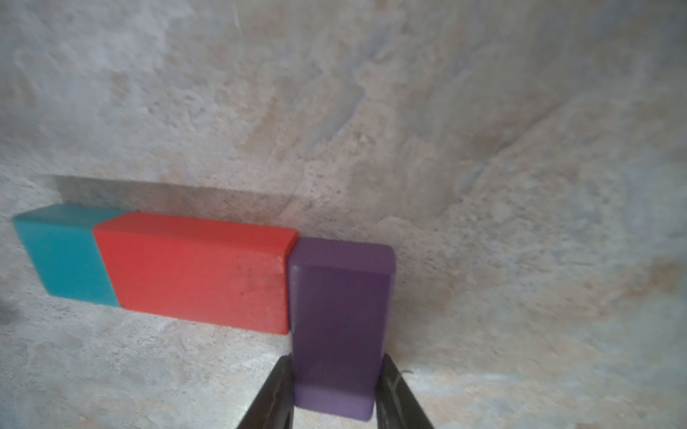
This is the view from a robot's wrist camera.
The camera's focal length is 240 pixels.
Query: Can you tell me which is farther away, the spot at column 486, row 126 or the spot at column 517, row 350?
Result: spot at column 517, row 350
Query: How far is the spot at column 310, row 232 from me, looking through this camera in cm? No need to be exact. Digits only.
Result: 8
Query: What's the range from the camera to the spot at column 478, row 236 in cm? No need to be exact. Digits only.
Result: 7
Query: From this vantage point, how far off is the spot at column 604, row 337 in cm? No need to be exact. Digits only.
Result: 8
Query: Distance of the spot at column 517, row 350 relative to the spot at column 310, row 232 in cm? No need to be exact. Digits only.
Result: 8
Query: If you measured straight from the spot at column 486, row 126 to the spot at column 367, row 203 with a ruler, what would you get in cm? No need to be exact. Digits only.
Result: 4
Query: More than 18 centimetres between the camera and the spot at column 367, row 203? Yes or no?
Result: No
